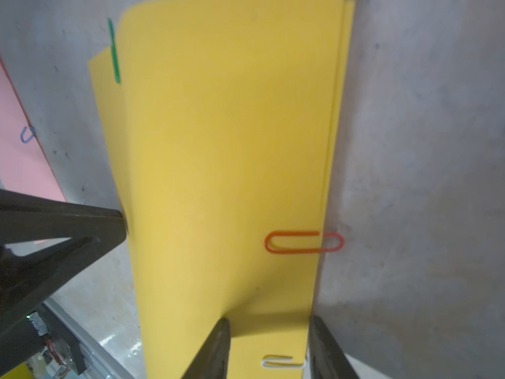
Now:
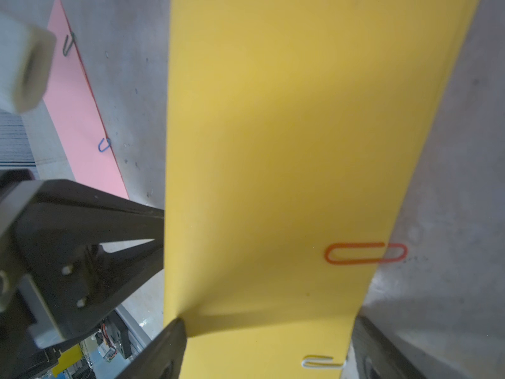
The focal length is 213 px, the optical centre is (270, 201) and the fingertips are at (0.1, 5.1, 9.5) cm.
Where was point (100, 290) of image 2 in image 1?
[2, 299]
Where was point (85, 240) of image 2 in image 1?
out of view
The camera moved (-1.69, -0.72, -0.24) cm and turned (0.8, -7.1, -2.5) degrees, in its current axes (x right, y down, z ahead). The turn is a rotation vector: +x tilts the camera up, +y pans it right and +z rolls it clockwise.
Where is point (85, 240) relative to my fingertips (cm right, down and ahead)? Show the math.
Same point in image 1: out of view, so can't triangulate
Depth ≈ 8.9 cm
Right of the camera = (x - centre x) * depth / focal length = (85 - 270) * 8.9 / 213 = -7.7 cm
Down from the camera = (y - centre y) * depth / focal length = (240 - 201) * 8.9 / 213 = 1.6 cm
Offset = (right, down, depth) - fingertips = (-7.7, 1.6, 8.9) - (0.1, 5.1, 9.5) = (-7.8, -3.5, -0.6) cm
Would closing now pinch that exact spot? no
